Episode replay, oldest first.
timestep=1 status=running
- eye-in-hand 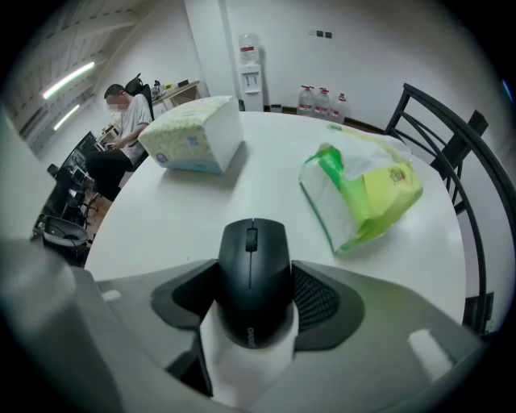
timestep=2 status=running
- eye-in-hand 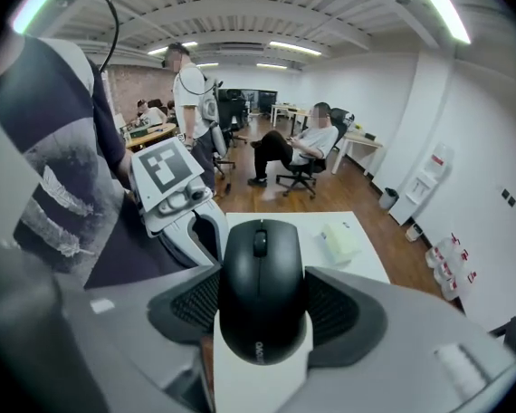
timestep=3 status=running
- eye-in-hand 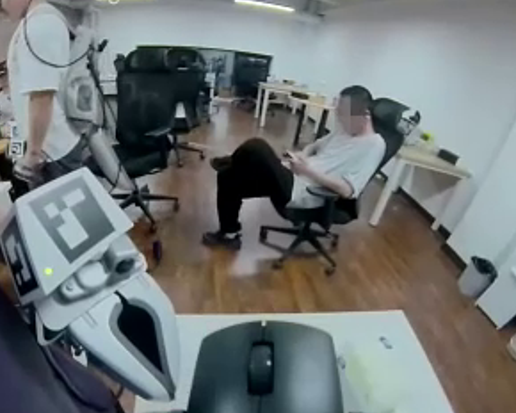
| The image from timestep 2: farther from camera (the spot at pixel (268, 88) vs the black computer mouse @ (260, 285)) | spot at pixel (268, 88) |
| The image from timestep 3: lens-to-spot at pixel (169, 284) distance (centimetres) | 159.8 |
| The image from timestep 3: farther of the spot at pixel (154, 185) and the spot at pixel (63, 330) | spot at pixel (154, 185) |
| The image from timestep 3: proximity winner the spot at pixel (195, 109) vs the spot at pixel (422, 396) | spot at pixel (422, 396) |
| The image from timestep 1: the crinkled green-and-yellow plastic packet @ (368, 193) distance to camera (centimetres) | 6.9 |
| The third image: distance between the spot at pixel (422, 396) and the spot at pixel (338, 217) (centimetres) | 137.2 |
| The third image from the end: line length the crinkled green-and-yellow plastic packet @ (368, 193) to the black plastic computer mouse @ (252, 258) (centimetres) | 10.2 |
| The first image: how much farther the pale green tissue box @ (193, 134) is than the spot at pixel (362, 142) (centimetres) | 2.4 |
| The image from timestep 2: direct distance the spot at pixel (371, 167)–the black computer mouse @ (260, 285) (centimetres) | 340.3 |
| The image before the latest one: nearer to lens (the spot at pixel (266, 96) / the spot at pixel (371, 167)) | spot at pixel (371, 167) |
